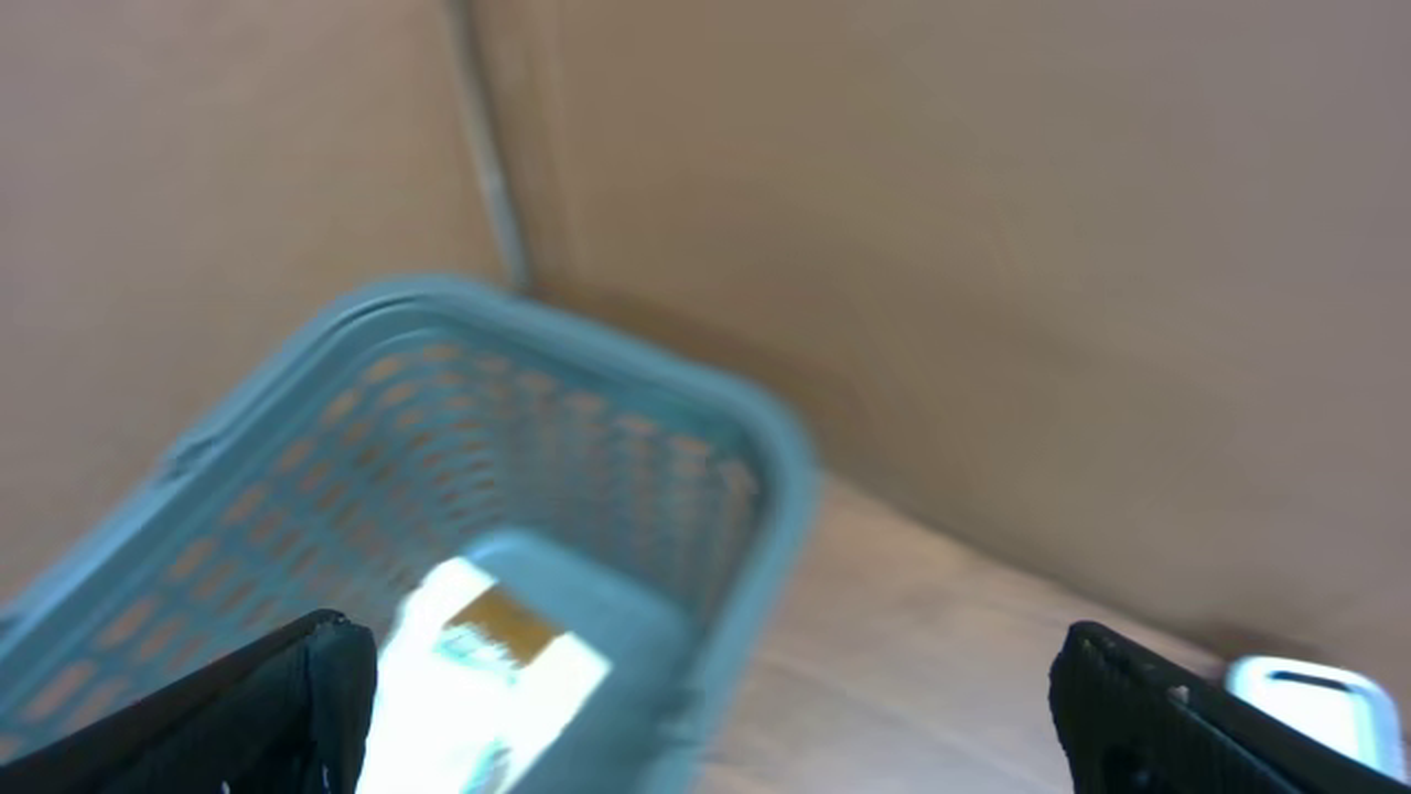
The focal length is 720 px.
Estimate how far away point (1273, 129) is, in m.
0.318
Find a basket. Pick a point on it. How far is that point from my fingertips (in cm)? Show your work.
Where the fingertips would meet: at (700, 652), depth ≈ 9.5 cm
Basket: at (457, 426), depth ≈ 49.8 cm
Ahead = object depth − fingertip depth = 49.8 − 9.5 = 40.3 cm
Right of the fingertips ≈ -17.3 cm
Down from the fingertips ≈ -1.5 cm
Straight-line distance = √(ahead² + right² + down²) = √(40.3² + (-17.3)² + (-1.5)²) = 43.9 cm
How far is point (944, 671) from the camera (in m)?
0.571
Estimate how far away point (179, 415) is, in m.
0.523
